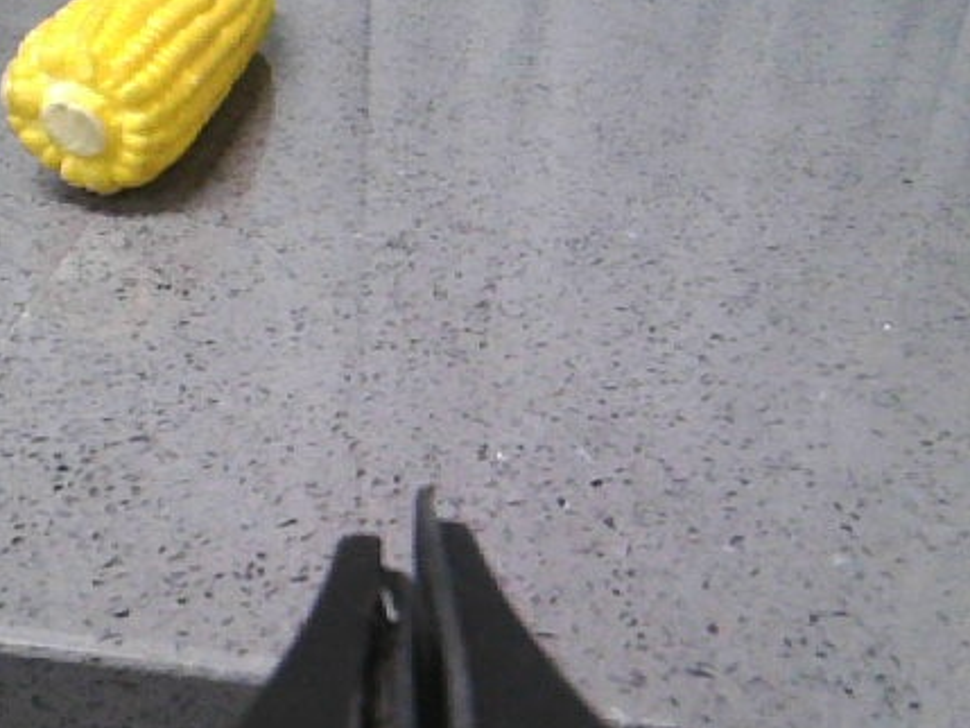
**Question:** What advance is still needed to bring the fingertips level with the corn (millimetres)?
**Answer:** about 195 mm

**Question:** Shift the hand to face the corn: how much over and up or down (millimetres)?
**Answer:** 75 mm left, then 24 mm up

